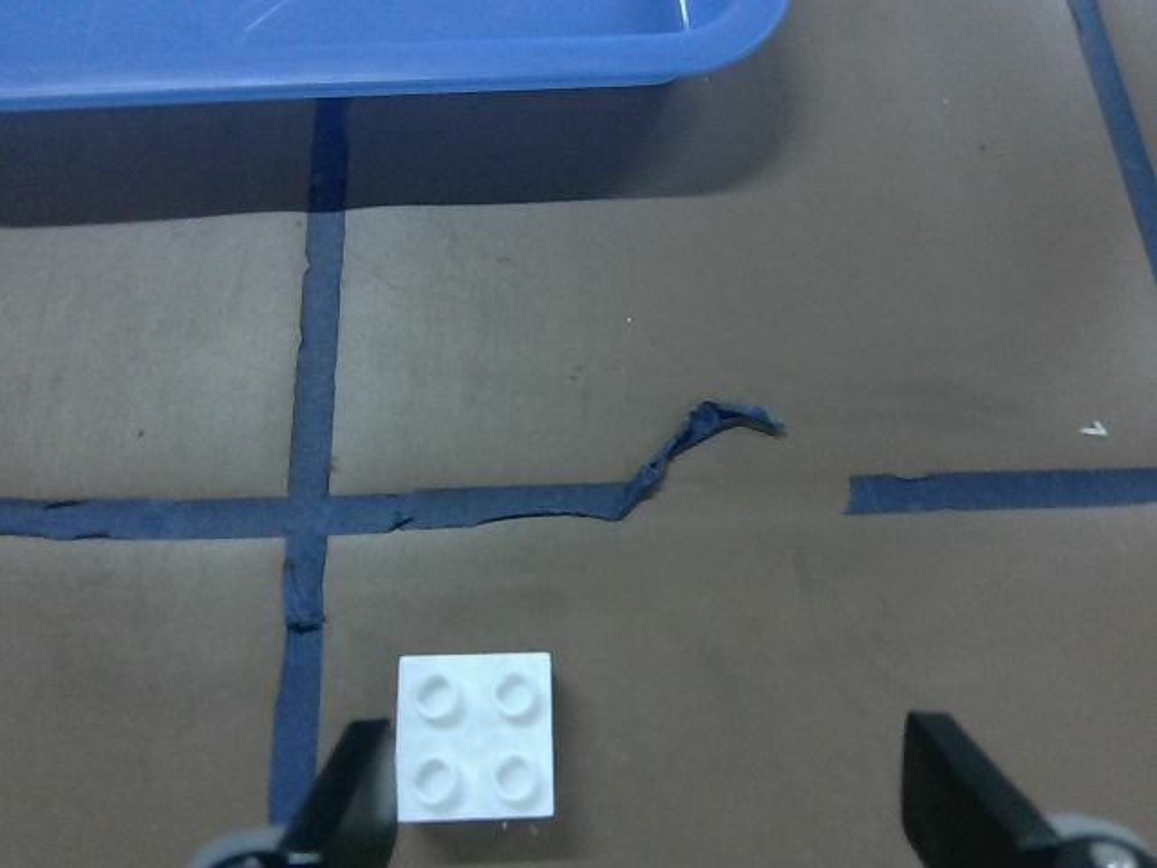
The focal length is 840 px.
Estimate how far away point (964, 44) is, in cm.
26.5
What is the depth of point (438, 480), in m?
0.210
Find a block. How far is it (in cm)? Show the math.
Position in the image: (476, 736)
Edges: (474, 655), (474, 820)
Size in the image = 820 - 655 = 165 px
True size ~ 3.3 cm
Distance = focal length * true size / size in the image = 840 * 3.3 / 165 = 16.8 cm
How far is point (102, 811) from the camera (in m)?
0.182
